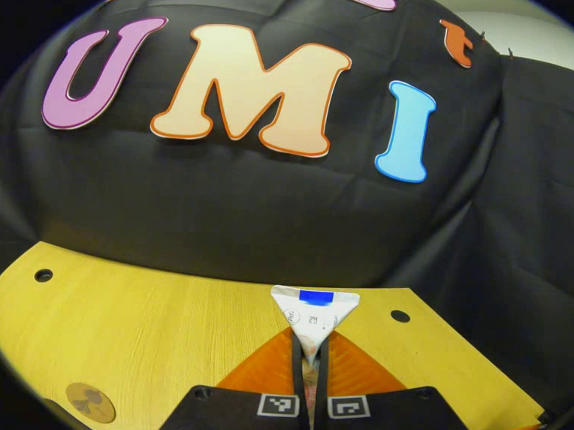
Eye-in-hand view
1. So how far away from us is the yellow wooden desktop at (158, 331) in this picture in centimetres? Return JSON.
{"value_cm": 31.8}
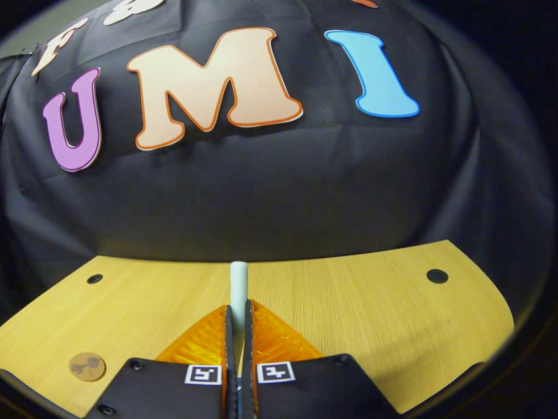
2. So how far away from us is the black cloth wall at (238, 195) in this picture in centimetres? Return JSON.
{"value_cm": 43.7}
